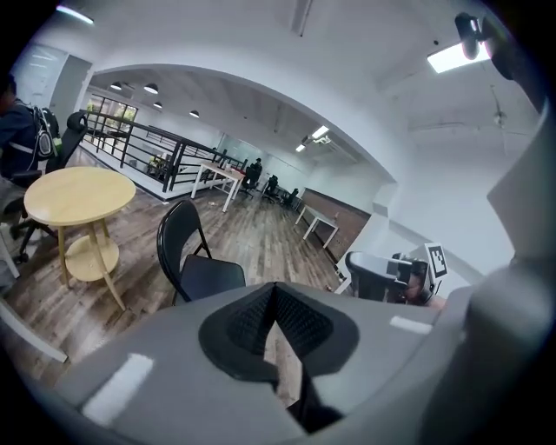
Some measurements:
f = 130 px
> Has the chair at (x=195, y=262) got more than 0.36 m of space between it and the camera? Answer yes or no.
yes
> Has pixel (x=178, y=185) got more than 1 m of space between it and the camera? Answer yes or no.
yes
> Has pixel (x=349, y=291) got more than 1 m of space between it and the camera? Answer yes or no.
yes
> Has pixel (x=301, y=240) got more than 7 m of space between it and the camera? Answer yes or no.
no
> Has pixel (x=309, y=285) got more than 1.1 m of space between it and the camera? Answer yes or no.
yes
> Has pixel (x=319, y=129) got more than 2.1 m of space between it and the camera? Answer yes or no.
yes
